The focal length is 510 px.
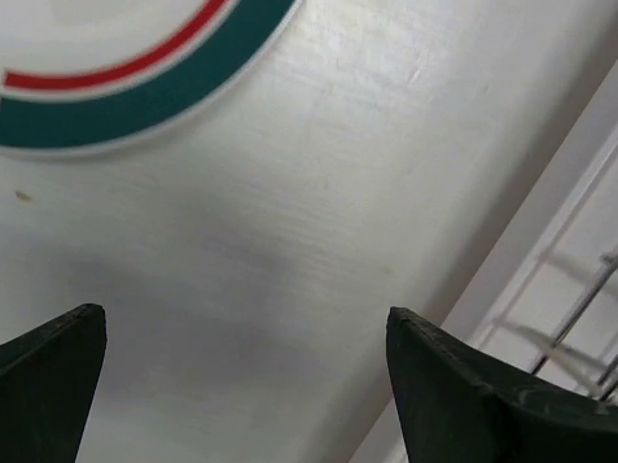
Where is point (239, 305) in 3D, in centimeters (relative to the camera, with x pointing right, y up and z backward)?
(-3.1, -3.3, -22.4)

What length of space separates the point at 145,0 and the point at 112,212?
3.21 inches

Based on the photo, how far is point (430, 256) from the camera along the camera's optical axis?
231 mm

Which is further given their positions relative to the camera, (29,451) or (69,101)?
(69,101)

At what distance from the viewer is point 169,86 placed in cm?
18.6

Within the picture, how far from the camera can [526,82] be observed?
0.710ft

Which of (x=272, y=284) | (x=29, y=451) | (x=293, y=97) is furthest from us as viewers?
(x=272, y=284)

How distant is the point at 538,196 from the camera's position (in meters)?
0.230

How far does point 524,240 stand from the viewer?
0.235m

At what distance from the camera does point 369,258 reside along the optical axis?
227 mm

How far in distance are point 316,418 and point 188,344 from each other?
7.4cm

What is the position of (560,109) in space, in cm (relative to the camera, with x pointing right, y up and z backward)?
(10.3, 5.0, -22.2)

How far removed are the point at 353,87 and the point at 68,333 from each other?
142mm

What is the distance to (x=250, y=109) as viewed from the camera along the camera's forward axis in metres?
0.202

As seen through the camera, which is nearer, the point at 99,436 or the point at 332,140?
the point at 332,140

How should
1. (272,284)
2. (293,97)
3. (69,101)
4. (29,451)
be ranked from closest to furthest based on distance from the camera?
1. (29,451)
2. (69,101)
3. (293,97)
4. (272,284)

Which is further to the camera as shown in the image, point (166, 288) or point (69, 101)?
point (166, 288)

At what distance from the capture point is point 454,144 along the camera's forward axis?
0.719ft

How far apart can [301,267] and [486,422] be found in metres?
0.145

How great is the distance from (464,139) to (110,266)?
6.21 inches

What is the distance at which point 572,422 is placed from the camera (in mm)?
67

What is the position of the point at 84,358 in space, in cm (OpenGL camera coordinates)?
(-5.9, -3.3, -12.7)

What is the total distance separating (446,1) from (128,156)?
0.136 metres
